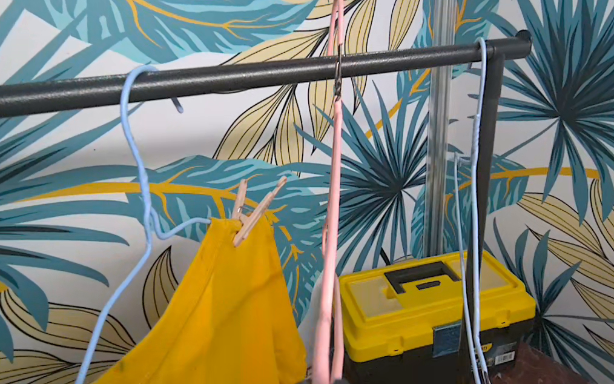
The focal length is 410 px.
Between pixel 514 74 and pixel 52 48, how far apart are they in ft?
2.478

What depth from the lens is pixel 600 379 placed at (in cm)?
80.0

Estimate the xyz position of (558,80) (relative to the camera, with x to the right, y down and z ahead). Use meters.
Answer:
(0.449, -0.188, 0.700)

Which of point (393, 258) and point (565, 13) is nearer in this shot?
point (565, 13)

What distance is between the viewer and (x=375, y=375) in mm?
707

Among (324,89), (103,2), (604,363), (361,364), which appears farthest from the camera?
(604,363)

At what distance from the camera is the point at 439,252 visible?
1.037 meters

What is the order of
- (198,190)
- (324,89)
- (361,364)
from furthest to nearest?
1. (324,89)
2. (361,364)
3. (198,190)

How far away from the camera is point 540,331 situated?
87.6 centimetres

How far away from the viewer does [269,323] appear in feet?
1.576

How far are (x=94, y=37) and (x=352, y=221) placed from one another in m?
0.561

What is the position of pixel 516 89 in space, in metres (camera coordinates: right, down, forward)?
(0.408, -0.188, 0.766)

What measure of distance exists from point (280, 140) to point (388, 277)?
32.5 cm

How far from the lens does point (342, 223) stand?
846 mm

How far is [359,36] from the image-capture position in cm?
74.1

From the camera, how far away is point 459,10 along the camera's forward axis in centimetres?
81.7

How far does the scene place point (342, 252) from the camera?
867mm

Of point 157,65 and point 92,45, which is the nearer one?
point 92,45

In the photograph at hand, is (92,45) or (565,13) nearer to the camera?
(92,45)

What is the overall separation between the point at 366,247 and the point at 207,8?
0.566 meters

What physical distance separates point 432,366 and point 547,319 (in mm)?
309

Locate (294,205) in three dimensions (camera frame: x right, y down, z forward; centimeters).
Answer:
(-2.1, 2.2, 75.6)

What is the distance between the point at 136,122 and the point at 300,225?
34.5 cm
